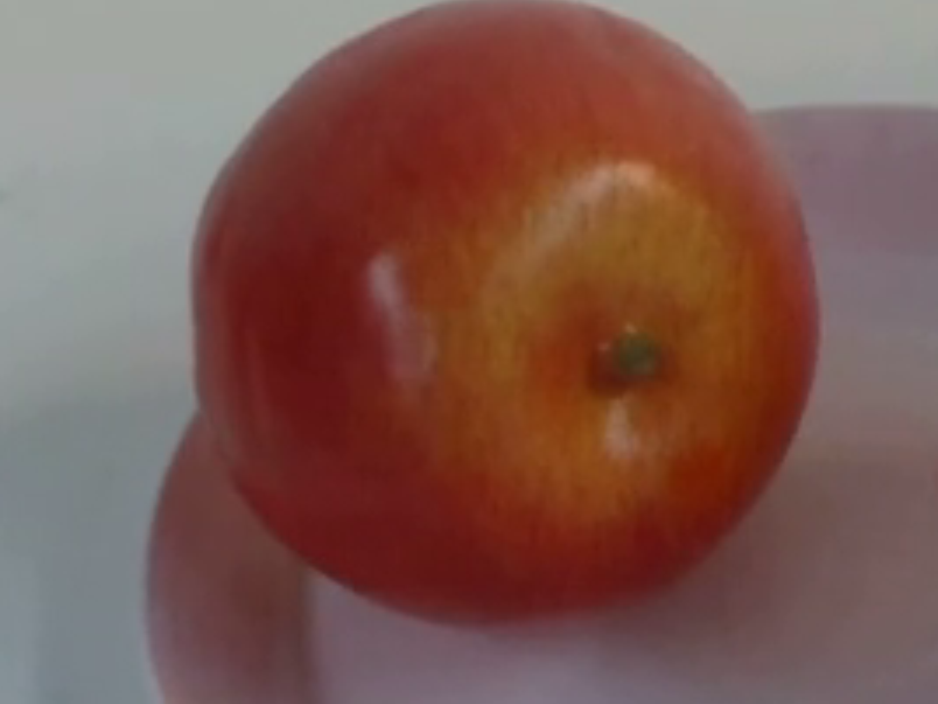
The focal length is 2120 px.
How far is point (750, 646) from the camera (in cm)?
28.8
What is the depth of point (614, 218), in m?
0.225
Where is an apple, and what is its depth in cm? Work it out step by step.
Position in the image: (505, 306)
Edge pixels: (194, 309), (817, 309)
Apparent size = 817 - 194 = 623 px
Actual size: about 7.1 cm
Distance = focal length * actual size / apparent size = 2120 * 7.1 / 623 = 24.2 cm
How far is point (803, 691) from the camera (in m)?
0.281
